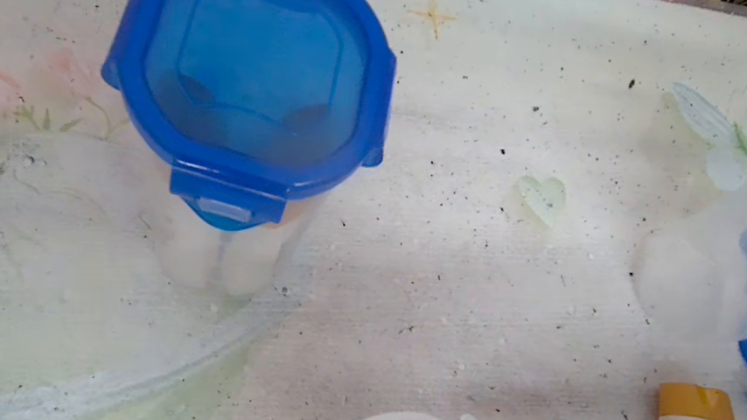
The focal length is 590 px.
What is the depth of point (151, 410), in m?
0.277
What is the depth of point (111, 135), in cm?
31.4
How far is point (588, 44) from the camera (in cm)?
43.1
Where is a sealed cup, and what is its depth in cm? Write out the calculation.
Pixel: (253, 64)
Endpoints: (145, 142), (394, 66)
Span in pixels = √((394 - 145)² + (142 - 66)²) = 260 px
True span ≈ 8.2 cm
Depth = focal length × true span / span in pixels = 590 × 8.2 / 260 = 18.6 cm
